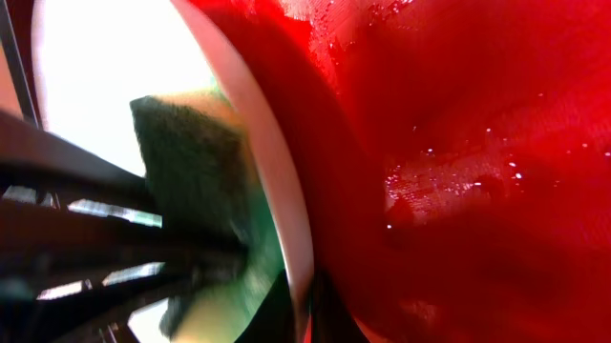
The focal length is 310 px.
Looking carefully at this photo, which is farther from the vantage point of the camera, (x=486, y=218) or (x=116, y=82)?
(x=116, y=82)

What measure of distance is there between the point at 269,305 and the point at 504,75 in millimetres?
65

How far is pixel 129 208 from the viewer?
0.261 ft

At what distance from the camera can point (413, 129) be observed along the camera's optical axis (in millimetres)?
67

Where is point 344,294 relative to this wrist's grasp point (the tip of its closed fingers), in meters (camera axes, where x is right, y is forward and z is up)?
(0.013, -0.001, -0.003)

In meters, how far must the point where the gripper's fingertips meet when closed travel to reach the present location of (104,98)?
0.12

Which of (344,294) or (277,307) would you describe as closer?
(277,307)

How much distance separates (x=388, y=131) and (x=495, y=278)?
38 millimetres

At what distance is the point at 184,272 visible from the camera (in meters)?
0.09

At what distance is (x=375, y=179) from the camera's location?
77 mm

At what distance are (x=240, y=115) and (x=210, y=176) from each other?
18 mm

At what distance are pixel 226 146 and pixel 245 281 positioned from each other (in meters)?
0.04

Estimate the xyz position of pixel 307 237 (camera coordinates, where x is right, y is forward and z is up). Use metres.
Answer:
(0.001, 0.086, -0.019)

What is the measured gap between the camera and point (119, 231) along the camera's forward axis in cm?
6.9

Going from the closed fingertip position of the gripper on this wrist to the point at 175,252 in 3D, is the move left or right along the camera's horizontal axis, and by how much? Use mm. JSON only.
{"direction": "left", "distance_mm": 31}

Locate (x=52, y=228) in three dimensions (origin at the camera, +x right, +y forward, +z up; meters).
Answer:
(-0.051, 0.062, -0.012)

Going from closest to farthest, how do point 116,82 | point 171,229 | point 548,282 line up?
1. point 548,282
2. point 171,229
3. point 116,82

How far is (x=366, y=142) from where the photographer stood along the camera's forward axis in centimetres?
7.6

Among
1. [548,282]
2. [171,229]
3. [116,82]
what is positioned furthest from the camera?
[116,82]

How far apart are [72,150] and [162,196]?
0.02 m

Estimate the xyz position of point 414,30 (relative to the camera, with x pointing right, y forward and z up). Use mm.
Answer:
(23, 62, 28)

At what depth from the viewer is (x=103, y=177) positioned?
7.5cm

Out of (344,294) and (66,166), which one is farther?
(344,294)

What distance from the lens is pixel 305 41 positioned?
8.1 centimetres

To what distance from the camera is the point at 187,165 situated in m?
0.08

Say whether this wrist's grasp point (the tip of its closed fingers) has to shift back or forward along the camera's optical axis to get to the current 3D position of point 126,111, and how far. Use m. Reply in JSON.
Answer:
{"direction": "forward", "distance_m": 0.043}

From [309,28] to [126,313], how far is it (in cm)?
9.4
